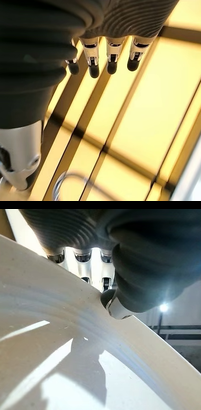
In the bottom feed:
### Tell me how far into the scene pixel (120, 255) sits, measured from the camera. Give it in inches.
2.7

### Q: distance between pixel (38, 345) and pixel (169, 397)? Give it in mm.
166

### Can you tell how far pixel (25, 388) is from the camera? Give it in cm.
9.1

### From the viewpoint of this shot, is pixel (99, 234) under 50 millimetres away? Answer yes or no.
No

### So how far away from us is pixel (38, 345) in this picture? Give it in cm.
11.0

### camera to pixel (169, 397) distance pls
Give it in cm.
16.0

